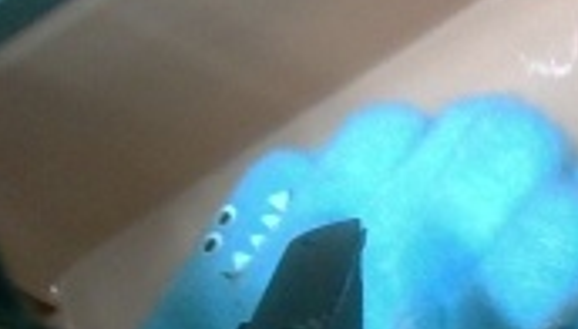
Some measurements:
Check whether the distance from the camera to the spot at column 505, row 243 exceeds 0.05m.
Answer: Yes.
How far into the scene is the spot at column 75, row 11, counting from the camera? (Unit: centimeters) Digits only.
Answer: 20.8
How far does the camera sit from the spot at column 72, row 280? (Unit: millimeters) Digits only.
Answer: 256
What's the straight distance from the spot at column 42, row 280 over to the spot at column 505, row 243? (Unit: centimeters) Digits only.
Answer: 18.5
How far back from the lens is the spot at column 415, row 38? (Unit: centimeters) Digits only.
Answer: 24.8
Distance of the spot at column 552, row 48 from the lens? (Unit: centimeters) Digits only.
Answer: 22.5
